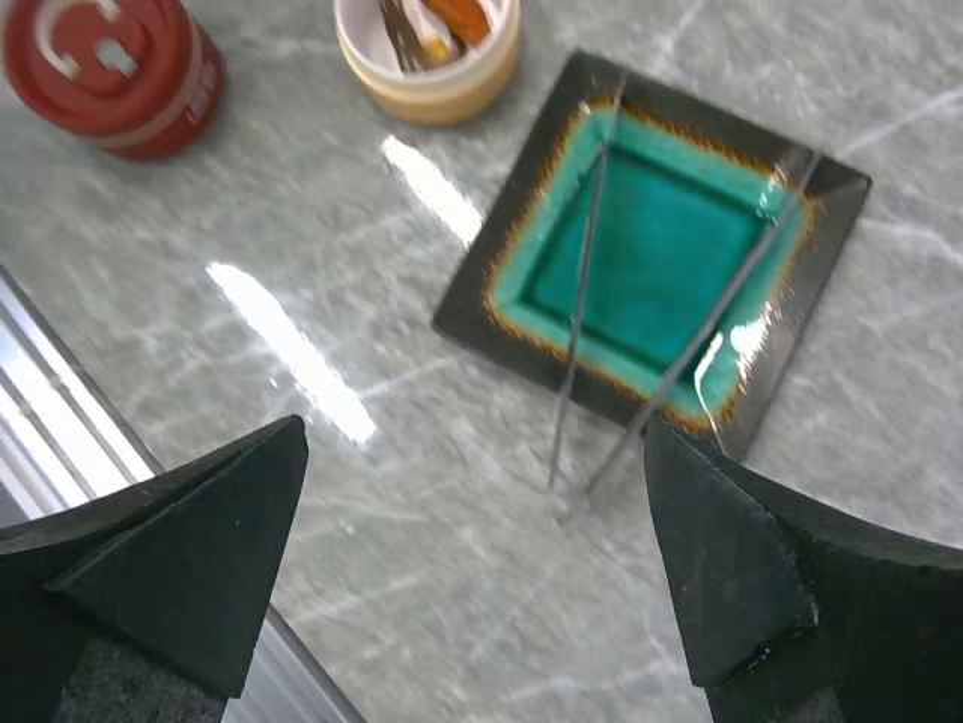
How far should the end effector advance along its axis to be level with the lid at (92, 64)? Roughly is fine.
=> 29 centimeters.
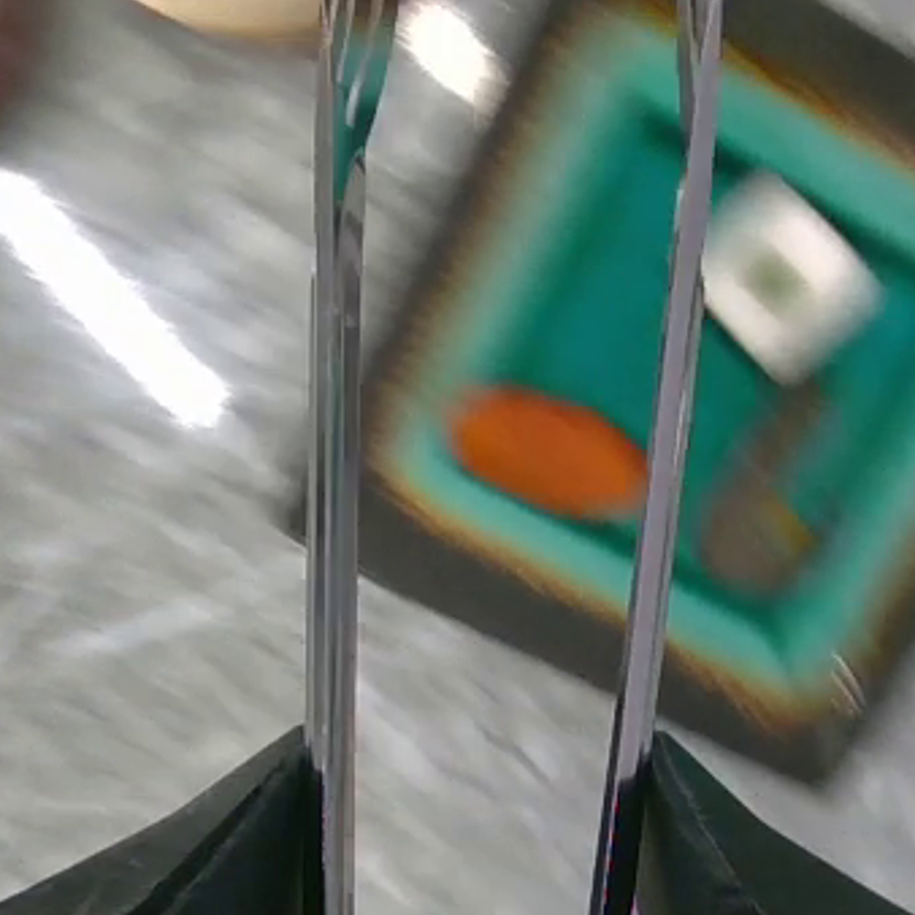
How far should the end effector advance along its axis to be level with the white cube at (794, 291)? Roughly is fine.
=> 19 centimeters.
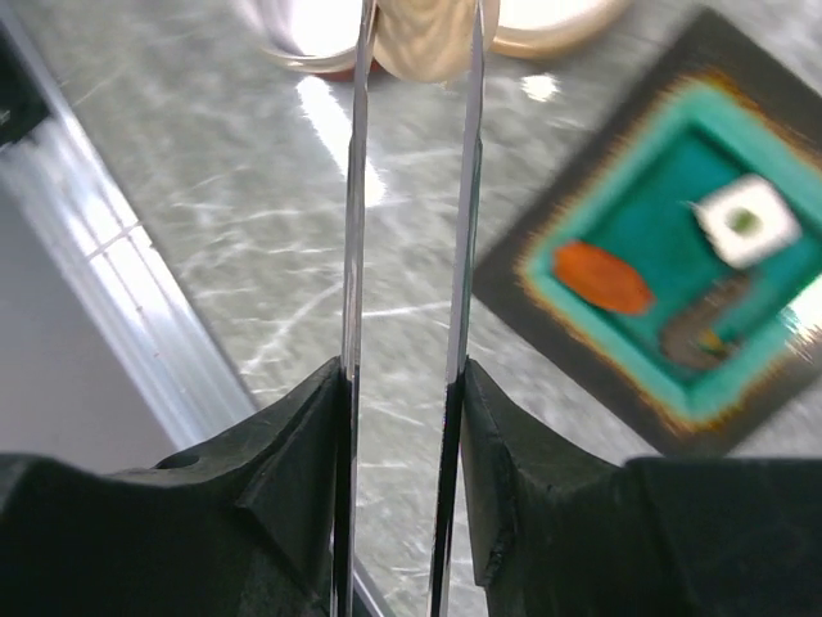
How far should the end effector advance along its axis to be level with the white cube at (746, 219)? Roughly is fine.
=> 14 centimeters.
